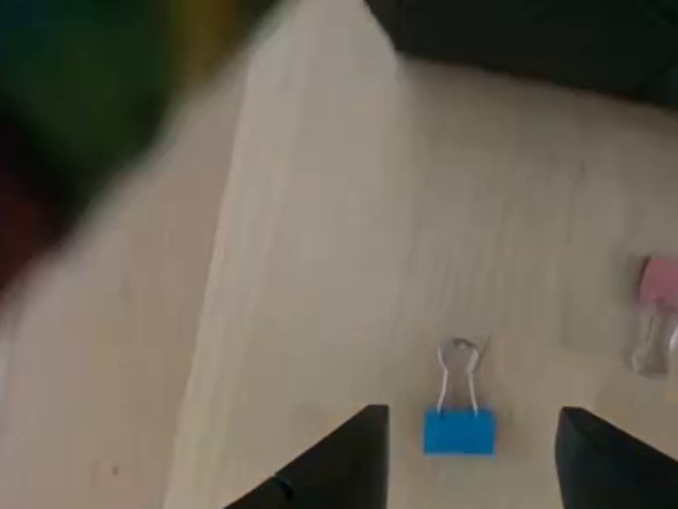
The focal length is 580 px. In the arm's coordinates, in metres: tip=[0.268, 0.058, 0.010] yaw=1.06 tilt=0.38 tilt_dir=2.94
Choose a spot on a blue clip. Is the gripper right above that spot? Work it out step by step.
Blue clip: at (459, 428)
Where the gripper would land: (469, 413)
Error right in the picture ≈ -0.003 m
Error up in the picture ≈ -0.004 m
Picture right, in the arm's axes = (cos(yaw), sin(yaw)) = (cos(1.06), sin(1.06)) = (0.489, 0.872)
Picture up, in the arm's axes = (-sin(yaw), cos(yaw)) = (-0.872, 0.489)
Move = error right × picture right + error up × picture up = -0.003 × (0.489, 0.872) + (-0.004) × (-0.872, 0.489) = (0.002, -0.005) m
Goal = tip + move = (0.268, 0.058) + (0.002, -0.005) = (0.270, 0.053) m
Length of the move = √(0.002² + (-0.005)²) = 0.005 m
Lined up (within 0.02 m)? 0.005 < 0.02, so yes
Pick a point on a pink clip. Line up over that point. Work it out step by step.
Pink clip: at (671, 295)
Where the gripper would land: (469, 413)
Error right in the picture ≈ 0.045 m
Error up in the picture ≈ 0.026 m
Picture right, in the arm's axes = (cos(yaw), sin(yaw)) = (cos(1.06), sin(1.06)) = (0.489, 0.872)
Picture up, in the arm's axes = (-sin(yaw), cos(yaw)) = (-0.872, 0.489)
Move = error right × picture right + error up × picture up = 0.045 × (0.489, 0.872) + 0.026 × (-0.872, 0.489) = (-0.001, 0.052) m
Goal = tip + move = (0.268, 0.058) + (-0.001, 0.052) = (0.267, 0.110) m
Length of the move = √((-0.001)² + 0.052²) = 0.052 m
Lined up before the move (within 0.02 m)? 0.052 ≥ 0.02, so no
